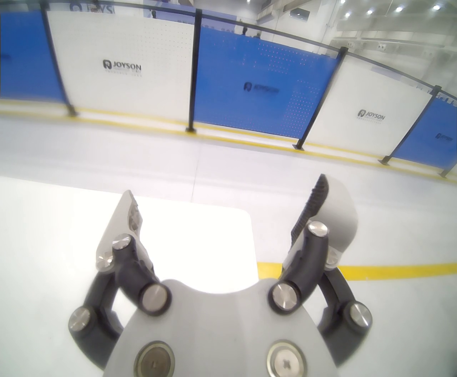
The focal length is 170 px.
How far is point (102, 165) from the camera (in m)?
1.448
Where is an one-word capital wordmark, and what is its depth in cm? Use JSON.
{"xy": [122, 66], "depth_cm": 173.6}
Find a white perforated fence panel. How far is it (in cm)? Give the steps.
Position in the image: (121, 92)
Opposite edges: (115, 114), (121, 14)
Span in the image = sqrt((121 - 115)**2 + (114 - 14)**2) = 100 px
Real span ~ 100.9 cm
Depth = focal length * real span / span in the image = 170 * 100.9 / 100 = 171.5 cm
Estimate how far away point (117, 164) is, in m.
1.487
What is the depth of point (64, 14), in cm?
141.5
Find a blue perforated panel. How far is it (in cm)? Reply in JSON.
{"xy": [261, 58], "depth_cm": 168.6}
